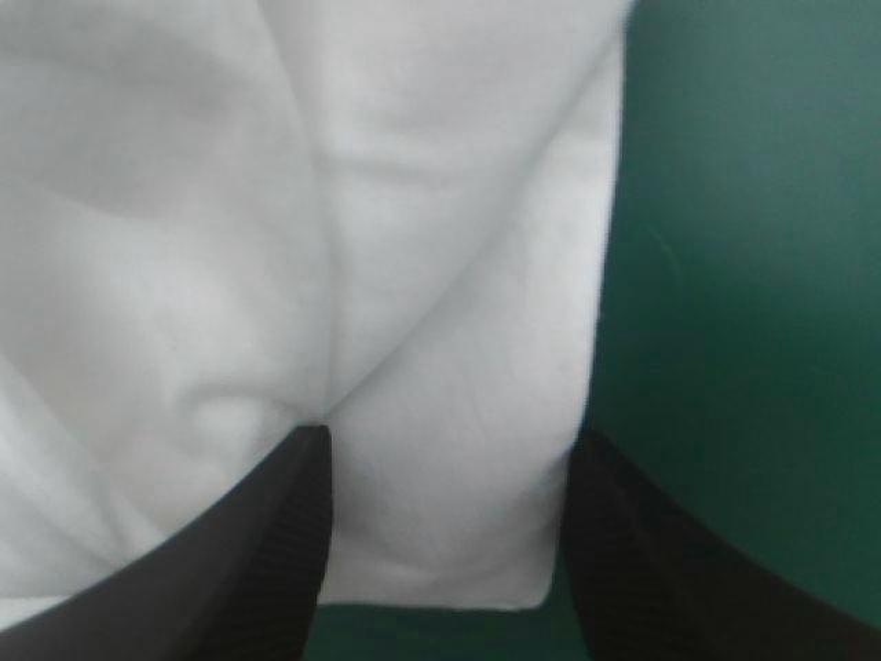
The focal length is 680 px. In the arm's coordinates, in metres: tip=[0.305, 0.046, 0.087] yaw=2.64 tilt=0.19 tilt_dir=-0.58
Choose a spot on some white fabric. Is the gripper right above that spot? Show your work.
White fabric: pixel (285, 214)
Spot straight below the gripper: (446, 477)
Gap right in the image ≈ -0.028 m
Gap up in the image ≈ 0.047 m
Image right, in the arm's axes = (cos(yaw), sin(yaw)) = (cos(2.64), sin(2.64)) = (-0.877, 0.481)
Image up, in the arm's axes = (-sin(yaw), cos(yaw)) = (-0.481, -0.877)
Move = gap right × image right + gap up × image up = -0.028 × (-0.877, 0.481) + 0.047 × (-0.481, -0.877) = (0.002, -0.055) m
Goal = tip + move = (0.305, 0.046) + (0.002, -0.055) = (0.307, -0.009) m
Distance to move = √(0.002² + (-0.055)²) = 0.055 m
Lined up (within 0.02 m)? 0.055 ≥ 0.02, so no
